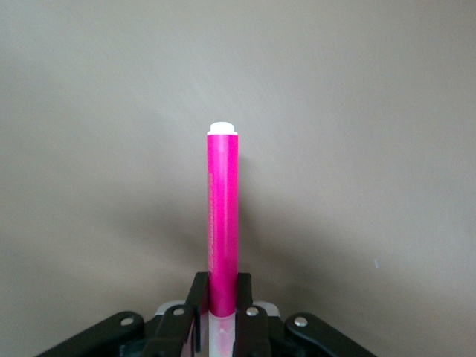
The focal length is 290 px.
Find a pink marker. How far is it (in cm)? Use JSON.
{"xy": [222, 137], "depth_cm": 12.6}
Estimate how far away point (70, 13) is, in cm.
18.3
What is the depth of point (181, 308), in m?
0.121
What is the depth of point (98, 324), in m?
0.109
